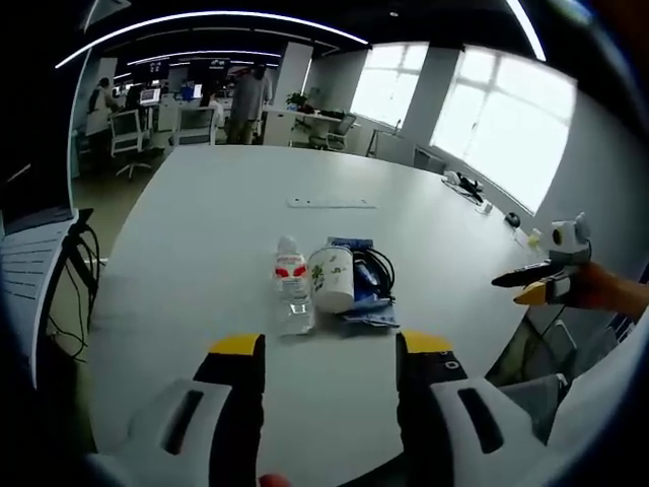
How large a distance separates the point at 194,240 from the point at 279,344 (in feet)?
0.879

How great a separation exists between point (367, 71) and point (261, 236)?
4.922 metres

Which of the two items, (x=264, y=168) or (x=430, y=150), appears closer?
(x=264, y=168)

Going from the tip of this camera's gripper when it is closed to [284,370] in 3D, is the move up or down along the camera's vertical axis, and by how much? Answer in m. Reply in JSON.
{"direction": "down", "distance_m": 0.117}

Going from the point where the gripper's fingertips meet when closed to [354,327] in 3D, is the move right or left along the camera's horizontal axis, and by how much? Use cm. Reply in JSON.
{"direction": "right", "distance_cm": 4.0}

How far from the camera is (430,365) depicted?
2.72 inches

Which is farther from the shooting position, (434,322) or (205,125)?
(205,125)

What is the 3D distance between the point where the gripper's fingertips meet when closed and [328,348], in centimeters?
18.5

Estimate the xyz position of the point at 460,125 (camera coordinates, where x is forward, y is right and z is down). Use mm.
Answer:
(2180, 1757, -1570)

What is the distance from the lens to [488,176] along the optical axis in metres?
2.009

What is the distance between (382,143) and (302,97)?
2372 millimetres

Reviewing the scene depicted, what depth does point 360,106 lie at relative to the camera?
3.920 metres

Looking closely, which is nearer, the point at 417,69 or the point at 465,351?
the point at 465,351

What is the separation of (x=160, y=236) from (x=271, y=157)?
24.29 inches

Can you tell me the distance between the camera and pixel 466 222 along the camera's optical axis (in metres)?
0.867

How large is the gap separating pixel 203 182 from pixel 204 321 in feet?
1.546

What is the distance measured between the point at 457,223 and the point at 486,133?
85.98 inches

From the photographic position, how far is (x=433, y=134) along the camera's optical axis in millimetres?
2559

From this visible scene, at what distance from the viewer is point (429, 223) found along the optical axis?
2.339 feet

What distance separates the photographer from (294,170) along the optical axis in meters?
0.771

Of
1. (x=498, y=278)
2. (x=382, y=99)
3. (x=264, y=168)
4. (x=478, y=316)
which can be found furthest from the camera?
(x=382, y=99)

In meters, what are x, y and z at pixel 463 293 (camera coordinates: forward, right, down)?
(0.450, 0.333, 0.130)

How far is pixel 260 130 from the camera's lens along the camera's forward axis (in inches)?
109.69

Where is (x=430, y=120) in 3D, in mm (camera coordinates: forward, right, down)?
(2534, 1467, -1786)

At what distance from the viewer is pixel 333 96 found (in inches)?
181.52

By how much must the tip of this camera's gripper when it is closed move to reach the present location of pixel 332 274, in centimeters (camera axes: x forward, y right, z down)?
(16.1, 0.4, -0.6)

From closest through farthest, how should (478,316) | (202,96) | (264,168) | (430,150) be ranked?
(478,316) → (264,168) → (202,96) → (430,150)
